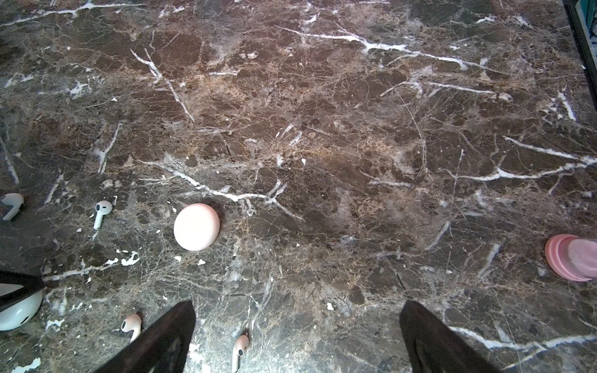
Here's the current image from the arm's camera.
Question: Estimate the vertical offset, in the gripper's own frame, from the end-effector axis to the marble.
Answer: up: 2.8 centimeters

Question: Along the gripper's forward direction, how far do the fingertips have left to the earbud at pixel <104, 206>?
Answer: 15.8 centimeters

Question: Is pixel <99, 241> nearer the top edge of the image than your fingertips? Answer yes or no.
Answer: yes

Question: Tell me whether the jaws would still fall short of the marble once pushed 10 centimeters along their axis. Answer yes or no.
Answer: yes

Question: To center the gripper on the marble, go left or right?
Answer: right

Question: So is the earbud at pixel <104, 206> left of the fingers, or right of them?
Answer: left

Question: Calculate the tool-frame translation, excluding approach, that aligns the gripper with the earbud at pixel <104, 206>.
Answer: left: 22.7 centimeters, down: 3.8 centimeters

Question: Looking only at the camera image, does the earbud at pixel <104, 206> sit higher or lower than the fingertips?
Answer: higher

